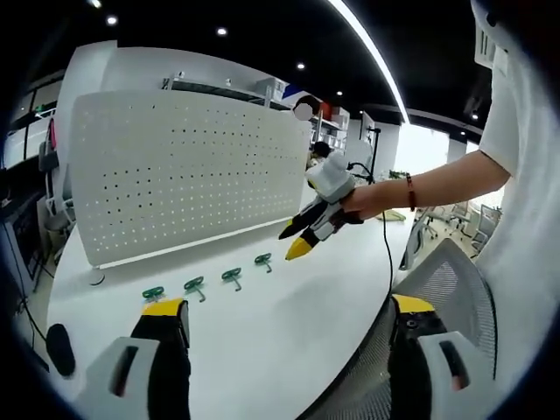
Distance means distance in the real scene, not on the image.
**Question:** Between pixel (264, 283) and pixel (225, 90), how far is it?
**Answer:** 103.0 inches.

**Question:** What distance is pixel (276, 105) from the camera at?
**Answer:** 109.5 inches.

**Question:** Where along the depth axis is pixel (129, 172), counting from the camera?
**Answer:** 10.4 inches.

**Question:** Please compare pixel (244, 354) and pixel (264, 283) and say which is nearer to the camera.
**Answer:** Pixel (244, 354).

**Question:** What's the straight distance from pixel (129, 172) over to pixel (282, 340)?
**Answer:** 16.1 inches.

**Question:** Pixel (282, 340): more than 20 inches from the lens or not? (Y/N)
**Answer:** N.

